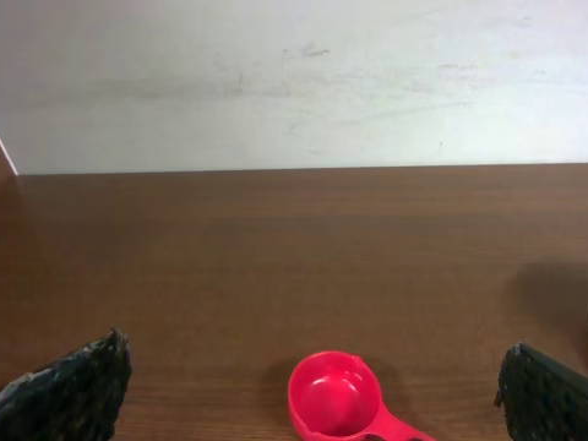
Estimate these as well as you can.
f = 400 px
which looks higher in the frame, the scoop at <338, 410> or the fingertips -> In the frame, the fingertips appear higher than the scoop at <338, 410>.
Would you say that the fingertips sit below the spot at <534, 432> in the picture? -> No.
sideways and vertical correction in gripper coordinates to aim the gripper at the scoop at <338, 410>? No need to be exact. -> 1 centimeter to the right, 15 centimeters down.
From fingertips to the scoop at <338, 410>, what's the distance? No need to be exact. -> Around 19 centimeters.
